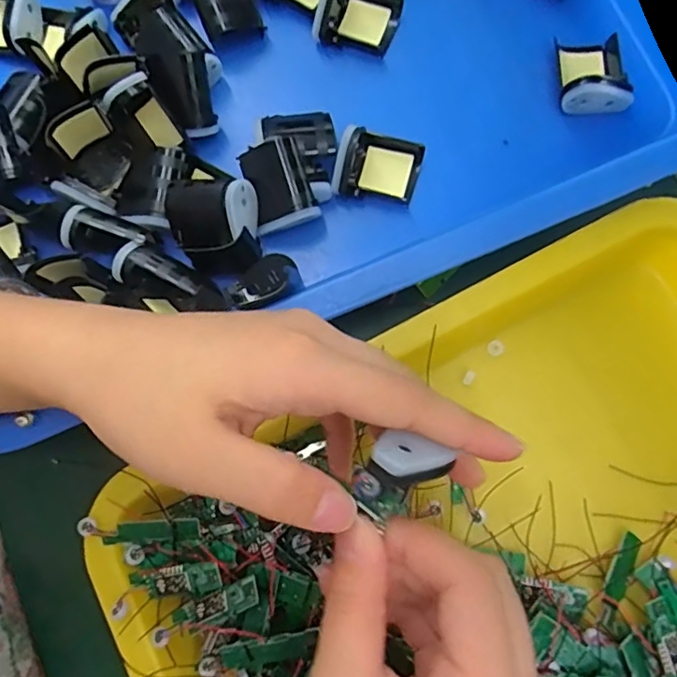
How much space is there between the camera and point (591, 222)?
0.26m

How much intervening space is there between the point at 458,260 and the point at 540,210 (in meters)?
0.04

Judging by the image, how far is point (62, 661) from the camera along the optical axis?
0.893 ft

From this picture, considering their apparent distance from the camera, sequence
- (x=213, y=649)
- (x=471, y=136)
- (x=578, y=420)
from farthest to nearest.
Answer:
1. (x=471, y=136)
2. (x=578, y=420)
3. (x=213, y=649)

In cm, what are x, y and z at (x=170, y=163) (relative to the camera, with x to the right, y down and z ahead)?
(-8.6, -9.0, 28.4)

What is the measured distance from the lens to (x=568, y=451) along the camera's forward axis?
27.2cm

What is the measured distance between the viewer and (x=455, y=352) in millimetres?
275

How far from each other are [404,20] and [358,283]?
0.17 m

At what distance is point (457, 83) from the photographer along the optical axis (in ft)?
1.01

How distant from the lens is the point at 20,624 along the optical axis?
0.27 m

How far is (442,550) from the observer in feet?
0.54

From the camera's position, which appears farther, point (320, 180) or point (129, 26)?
point (129, 26)

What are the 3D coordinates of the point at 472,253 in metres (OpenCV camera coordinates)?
(0.061, -0.039, 0.253)

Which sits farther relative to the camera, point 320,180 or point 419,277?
point 320,180

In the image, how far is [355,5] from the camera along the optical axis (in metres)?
0.31

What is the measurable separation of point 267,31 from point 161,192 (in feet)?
0.40

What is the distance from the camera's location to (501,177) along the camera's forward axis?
0.30 metres

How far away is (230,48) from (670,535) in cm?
34.0

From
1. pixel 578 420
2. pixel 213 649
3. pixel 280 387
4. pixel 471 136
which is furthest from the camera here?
pixel 471 136

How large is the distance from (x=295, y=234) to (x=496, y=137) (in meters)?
0.12

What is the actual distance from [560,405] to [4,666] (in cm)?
27.9

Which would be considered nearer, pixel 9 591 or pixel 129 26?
pixel 9 591

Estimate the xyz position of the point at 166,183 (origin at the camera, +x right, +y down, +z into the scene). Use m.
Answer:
(-0.087, -0.079, 0.281)
